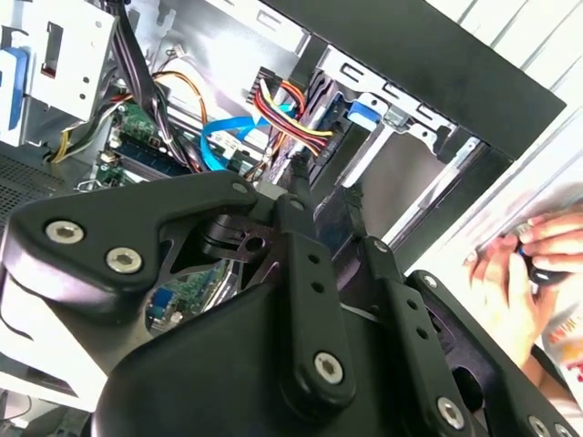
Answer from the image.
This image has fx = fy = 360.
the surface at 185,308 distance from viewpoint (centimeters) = 49.0
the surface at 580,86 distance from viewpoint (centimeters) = 34.0
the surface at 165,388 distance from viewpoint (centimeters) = 5.5
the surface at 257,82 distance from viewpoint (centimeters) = 21.6
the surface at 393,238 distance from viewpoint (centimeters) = 23.5
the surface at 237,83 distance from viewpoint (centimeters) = 34.5
